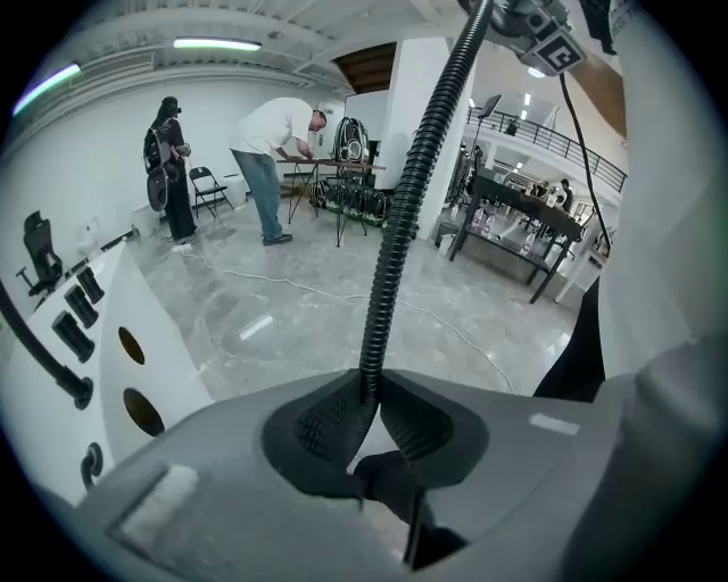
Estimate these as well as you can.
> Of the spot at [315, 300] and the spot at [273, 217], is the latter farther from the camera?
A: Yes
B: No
A
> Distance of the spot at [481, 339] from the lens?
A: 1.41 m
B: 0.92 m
B
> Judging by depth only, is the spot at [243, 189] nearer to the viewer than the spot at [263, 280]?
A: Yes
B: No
B
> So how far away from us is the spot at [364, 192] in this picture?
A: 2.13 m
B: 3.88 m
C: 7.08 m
A
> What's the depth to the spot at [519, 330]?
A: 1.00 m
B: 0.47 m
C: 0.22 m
A
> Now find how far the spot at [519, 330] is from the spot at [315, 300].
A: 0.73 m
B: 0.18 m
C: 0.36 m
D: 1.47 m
D
